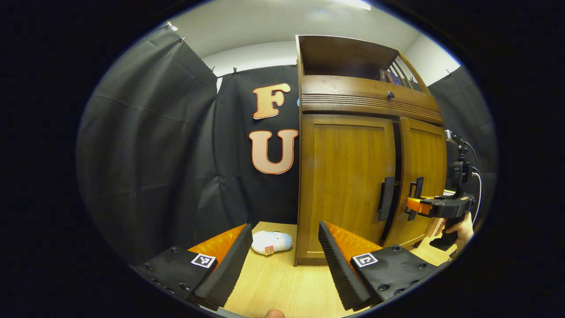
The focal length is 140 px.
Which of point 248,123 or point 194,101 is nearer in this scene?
point 194,101

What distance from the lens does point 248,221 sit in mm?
983

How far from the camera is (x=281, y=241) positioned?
19.61 inches

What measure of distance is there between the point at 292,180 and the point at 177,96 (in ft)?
3.036

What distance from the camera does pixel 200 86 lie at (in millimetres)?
741

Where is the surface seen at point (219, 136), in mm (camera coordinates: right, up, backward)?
(-450, 202, -937)

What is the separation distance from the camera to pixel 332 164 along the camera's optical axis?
1.071 ft

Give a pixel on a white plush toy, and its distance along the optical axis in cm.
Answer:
(271,242), 48.3 cm

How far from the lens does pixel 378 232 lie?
296 mm

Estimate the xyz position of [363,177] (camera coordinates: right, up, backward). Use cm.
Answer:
(20.9, -4.8, -31.2)

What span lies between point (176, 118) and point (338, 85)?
767mm

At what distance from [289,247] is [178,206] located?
0.602 m

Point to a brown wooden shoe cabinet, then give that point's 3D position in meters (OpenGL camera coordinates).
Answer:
(344, 185), at (0.157, -0.070, -0.321)

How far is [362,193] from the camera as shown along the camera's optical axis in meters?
0.313

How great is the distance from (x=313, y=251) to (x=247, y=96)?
114.4cm

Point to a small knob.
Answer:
(390, 94)

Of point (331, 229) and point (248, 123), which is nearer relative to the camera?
point (331, 229)

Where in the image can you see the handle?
(419,185)

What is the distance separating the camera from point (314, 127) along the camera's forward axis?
1.085ft

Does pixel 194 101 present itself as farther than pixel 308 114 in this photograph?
Yes

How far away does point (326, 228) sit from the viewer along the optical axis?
0.126m
